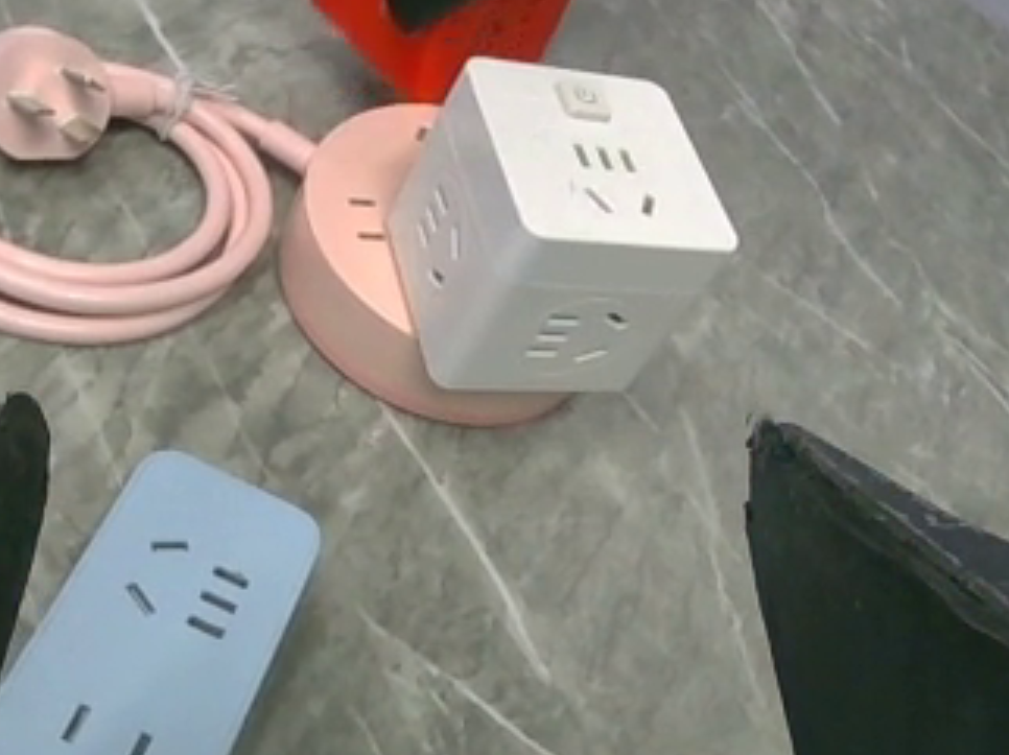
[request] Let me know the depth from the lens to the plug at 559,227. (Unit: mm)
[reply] 268 millimetres.
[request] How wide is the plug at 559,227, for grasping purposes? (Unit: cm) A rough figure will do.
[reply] 9 centimetres.
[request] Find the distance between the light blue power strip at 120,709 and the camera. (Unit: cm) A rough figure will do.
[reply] 23 centimetres.
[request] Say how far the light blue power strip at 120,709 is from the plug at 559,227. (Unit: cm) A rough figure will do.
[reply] 13 centimetres.
